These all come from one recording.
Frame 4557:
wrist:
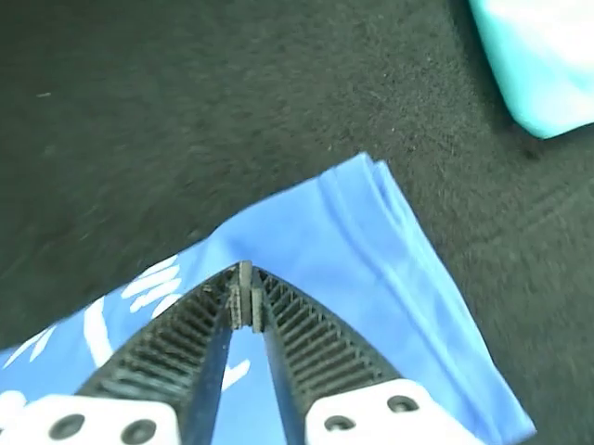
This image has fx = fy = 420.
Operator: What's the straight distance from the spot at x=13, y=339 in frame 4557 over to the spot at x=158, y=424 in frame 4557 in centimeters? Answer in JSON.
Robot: {"result_cm": 17.5}
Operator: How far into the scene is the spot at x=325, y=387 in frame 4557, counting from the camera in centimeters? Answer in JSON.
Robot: {"result_cm": 8.5}
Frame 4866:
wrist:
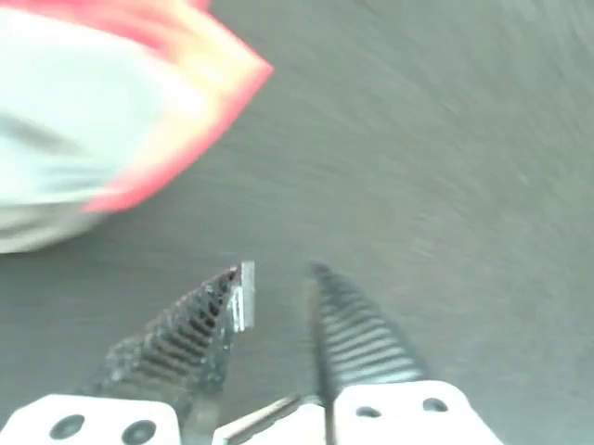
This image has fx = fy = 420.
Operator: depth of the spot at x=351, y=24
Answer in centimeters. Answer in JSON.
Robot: {"result_cm": 16.6}
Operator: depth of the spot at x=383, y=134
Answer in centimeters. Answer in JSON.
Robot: {"result_cm": 17.5}
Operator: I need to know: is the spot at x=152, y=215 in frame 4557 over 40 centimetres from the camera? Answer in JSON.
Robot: {"result": false}
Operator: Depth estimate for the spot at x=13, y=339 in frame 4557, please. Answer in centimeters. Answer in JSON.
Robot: {"result_cm": 20.2}
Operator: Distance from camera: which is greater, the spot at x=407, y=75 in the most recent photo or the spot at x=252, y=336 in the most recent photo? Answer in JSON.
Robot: {"result": "spot at x=252, y=336 in the most recent photo"}
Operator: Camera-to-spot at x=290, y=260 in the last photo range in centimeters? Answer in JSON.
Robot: {"result_cm": 18.9}
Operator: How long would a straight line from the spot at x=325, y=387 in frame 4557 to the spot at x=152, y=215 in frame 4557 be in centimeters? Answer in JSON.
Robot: {"result_cm": 14.6}
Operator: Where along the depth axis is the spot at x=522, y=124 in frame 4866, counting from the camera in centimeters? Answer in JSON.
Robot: {"result_cm": 17.0}
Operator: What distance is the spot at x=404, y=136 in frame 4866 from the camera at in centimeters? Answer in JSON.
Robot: {"result_cm": 17.4}
